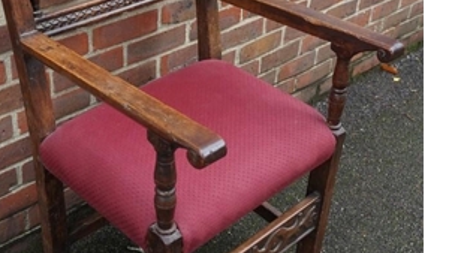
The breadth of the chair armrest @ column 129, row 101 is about 0.05m.
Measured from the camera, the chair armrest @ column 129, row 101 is 1.61m away.
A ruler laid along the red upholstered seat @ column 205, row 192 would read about 0.58m.
